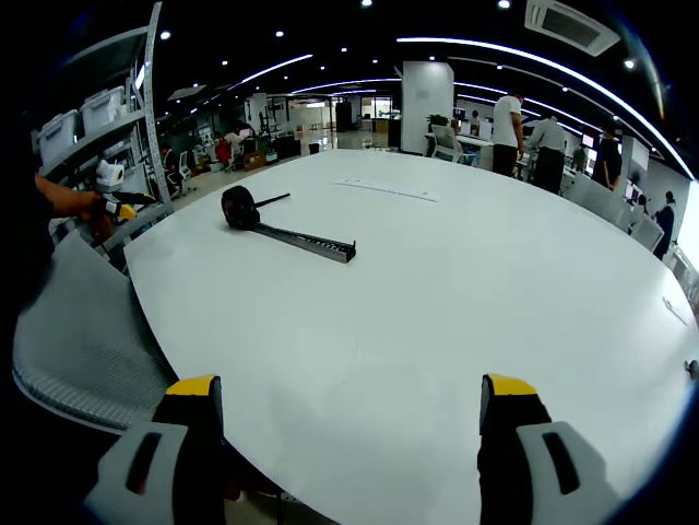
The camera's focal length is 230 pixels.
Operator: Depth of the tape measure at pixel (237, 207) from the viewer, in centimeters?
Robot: 40.4 centimeters
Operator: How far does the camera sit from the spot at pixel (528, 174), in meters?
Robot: 2.138 meters
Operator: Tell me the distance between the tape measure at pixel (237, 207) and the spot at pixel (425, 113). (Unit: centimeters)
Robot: 575.5 centimeters
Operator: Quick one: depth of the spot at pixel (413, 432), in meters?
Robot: 0.148 meters
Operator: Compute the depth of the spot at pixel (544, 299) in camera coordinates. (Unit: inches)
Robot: 9.9 inches
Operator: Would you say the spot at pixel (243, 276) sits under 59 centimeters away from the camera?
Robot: Yes
